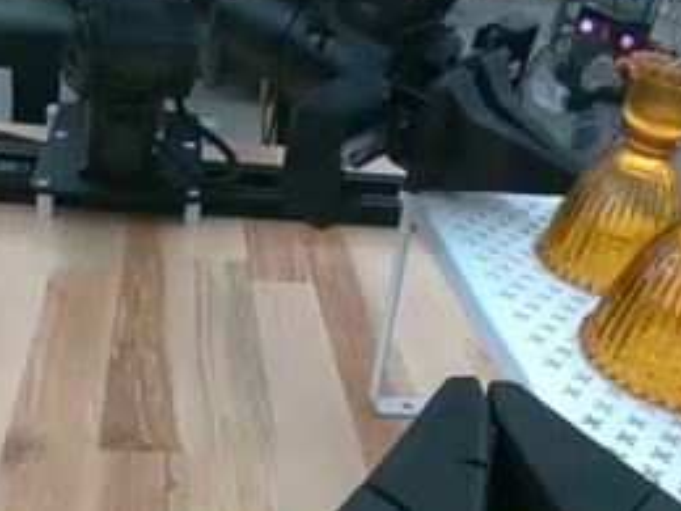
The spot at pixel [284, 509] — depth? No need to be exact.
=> 40 cm
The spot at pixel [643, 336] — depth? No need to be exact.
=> 27 cm
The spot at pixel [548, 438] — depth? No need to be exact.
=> 8 cm
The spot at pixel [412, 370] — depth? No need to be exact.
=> 52 cm
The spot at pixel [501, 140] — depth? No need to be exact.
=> 37 cm
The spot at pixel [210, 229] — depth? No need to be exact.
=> 66 cm
